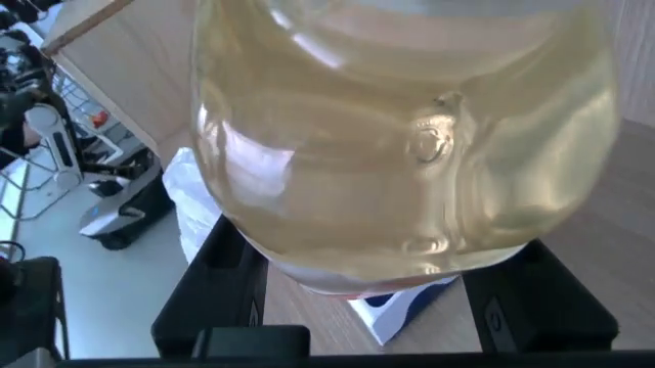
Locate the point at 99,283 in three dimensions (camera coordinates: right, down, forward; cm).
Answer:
(-107.7, 49.0, 156.9)

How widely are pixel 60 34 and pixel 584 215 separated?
83.2cm

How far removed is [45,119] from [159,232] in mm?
688

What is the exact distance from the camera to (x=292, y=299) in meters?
0.352

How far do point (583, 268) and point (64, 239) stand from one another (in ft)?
7.932

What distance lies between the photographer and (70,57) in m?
0.614

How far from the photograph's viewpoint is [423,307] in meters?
0.302

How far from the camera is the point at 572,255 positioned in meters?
0.290

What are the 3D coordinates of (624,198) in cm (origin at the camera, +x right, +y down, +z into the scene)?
(27.7, 1.7, 30.6)

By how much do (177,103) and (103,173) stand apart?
4.149ft

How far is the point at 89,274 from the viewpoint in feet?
5.386

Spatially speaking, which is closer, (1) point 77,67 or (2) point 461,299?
(2) point 461,299

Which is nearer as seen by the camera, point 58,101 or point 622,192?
point 622,192

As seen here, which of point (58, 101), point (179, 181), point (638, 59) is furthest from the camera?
point (58, 101)

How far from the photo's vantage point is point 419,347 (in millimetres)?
281

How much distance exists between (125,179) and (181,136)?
4.285ft

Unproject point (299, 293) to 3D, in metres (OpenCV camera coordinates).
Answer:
(-0.029, 0.120, 0.352)

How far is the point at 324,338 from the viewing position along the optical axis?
31.3cm

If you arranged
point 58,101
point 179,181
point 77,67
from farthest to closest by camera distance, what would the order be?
point 58,101
point 77,67
point 179,181

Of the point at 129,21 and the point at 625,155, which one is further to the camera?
the point at 129,21

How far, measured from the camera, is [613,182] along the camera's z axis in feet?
1.049

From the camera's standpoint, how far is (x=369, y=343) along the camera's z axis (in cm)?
29.7

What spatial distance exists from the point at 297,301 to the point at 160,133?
0.579 metres
